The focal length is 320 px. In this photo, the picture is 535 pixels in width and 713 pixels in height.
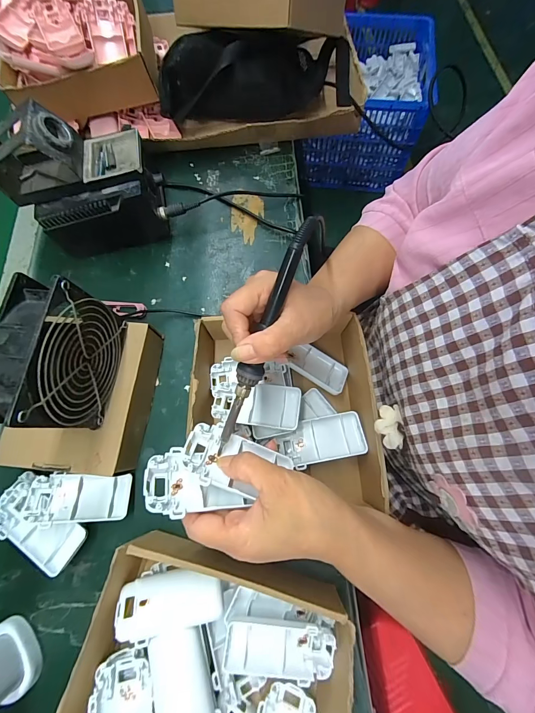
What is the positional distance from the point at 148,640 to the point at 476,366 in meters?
0.36

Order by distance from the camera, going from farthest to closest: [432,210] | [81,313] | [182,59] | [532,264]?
[182,59] > [81,313] > [432,210] > [532,264]

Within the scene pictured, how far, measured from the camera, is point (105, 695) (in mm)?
302

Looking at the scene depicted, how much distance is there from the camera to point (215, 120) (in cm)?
50.0

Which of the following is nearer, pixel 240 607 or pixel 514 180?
pixel 514 180

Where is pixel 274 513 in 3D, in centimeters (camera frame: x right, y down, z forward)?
(0.5, 11.0, 24.5)

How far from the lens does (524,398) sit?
199mm

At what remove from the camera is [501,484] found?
8.54 inches

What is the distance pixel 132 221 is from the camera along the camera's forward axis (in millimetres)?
408

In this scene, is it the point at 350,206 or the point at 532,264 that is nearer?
the point at 532,264

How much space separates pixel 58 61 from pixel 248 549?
0.62m

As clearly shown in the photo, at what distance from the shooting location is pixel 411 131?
3.379 feet

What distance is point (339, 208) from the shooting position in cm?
137.0

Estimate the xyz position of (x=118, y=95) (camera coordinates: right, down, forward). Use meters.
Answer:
(-0.230, -0.407, 0.453)

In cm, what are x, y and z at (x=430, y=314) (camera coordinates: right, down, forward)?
(13.5, -3.7, 26.0)

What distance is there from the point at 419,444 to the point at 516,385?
0.10 meters

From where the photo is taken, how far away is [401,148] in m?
1.09

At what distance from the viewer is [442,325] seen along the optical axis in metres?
0.25

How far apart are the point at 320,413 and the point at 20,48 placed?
65.7cm

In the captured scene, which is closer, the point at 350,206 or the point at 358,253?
the point at 358,253

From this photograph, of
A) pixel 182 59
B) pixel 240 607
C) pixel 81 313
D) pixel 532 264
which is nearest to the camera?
pixel 532 264

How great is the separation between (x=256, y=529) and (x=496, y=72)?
7.604ft

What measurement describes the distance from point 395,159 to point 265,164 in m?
0.94
